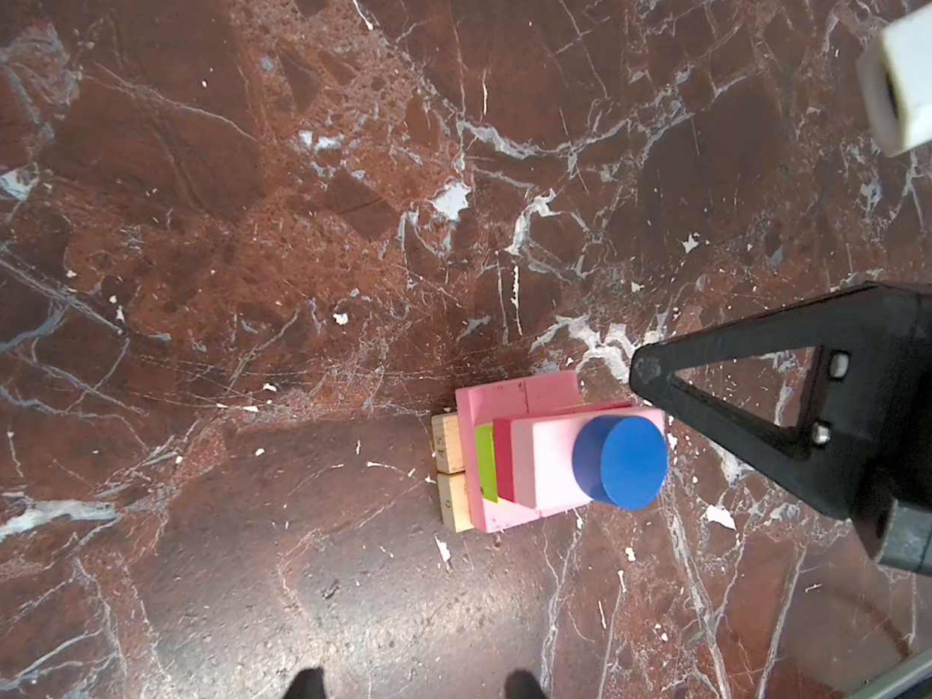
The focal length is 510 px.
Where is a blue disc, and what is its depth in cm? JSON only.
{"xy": [618, 454], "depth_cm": 17.3}
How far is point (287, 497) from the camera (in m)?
0.219
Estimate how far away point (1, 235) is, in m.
0.181
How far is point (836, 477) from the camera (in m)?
0.164
